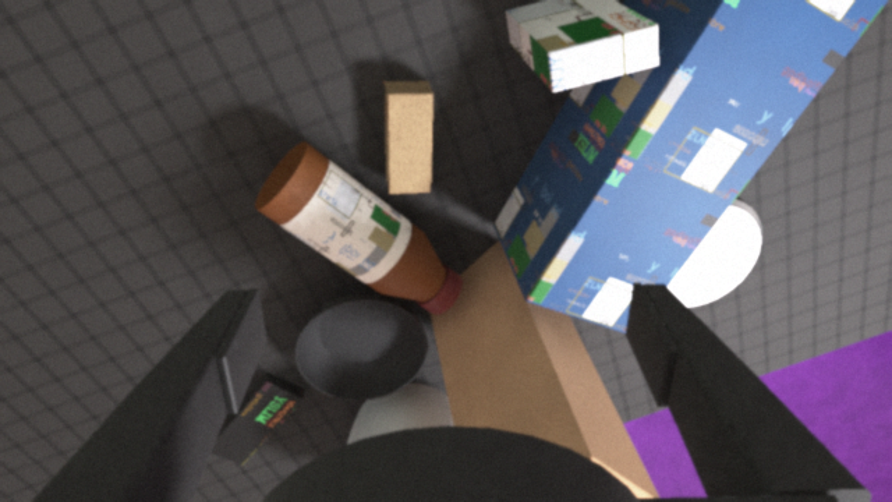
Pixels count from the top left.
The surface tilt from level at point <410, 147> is 0°.
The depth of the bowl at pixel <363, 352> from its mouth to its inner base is 2 centimeters.
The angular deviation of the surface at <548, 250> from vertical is 1°.
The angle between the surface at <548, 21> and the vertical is 0°.
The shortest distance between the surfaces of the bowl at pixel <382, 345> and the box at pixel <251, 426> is 3 centimeters.
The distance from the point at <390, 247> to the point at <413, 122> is 7 centimeters.
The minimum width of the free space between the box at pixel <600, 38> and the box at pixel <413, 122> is 5 centimeters.
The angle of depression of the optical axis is 56°.
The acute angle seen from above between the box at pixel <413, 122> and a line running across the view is 88°.
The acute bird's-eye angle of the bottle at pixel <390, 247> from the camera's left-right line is 45°.
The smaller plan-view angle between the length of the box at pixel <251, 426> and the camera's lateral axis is 49°.
